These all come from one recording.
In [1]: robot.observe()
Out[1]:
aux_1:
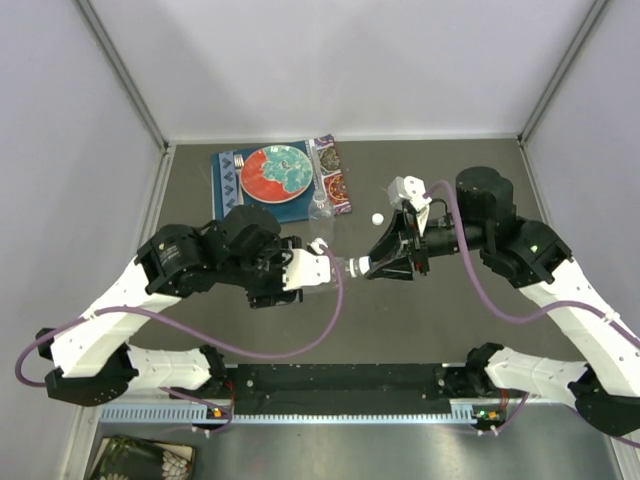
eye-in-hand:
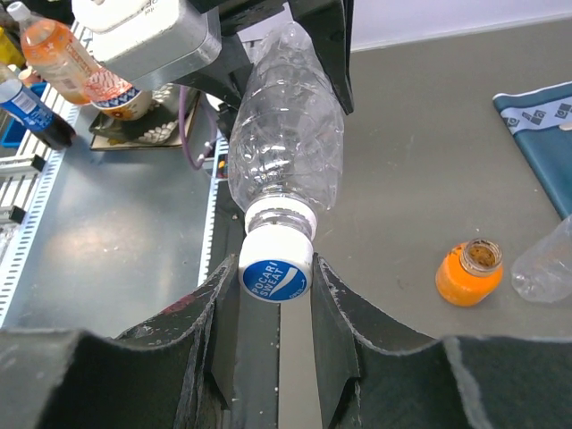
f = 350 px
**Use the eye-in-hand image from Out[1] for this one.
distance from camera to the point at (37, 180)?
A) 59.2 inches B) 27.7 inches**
B)

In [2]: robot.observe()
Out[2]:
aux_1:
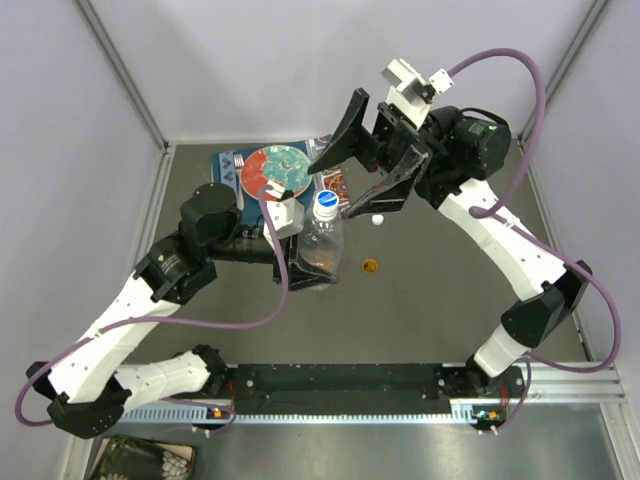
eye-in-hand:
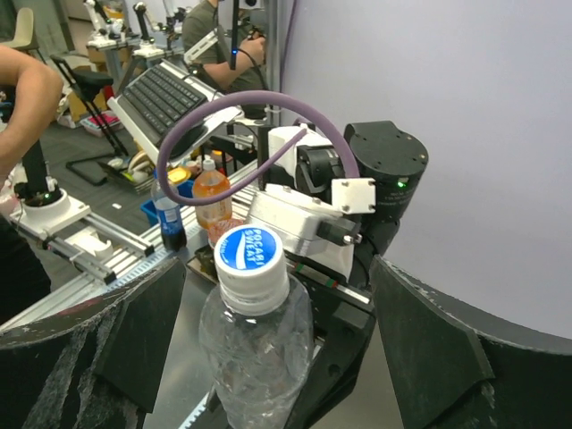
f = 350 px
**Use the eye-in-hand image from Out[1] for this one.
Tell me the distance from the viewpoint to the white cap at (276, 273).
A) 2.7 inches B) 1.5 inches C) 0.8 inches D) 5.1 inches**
D)

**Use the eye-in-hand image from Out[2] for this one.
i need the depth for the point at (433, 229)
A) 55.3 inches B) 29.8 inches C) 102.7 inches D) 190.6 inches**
B)

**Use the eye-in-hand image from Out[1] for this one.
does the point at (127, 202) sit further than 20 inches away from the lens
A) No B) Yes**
B)

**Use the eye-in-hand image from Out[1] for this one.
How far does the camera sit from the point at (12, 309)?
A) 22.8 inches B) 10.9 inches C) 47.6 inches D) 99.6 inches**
A)

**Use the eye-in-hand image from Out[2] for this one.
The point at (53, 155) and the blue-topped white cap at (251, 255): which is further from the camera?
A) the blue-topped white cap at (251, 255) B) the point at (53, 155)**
B)

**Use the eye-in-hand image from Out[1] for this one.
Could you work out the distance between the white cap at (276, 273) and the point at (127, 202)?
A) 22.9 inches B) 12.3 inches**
A)

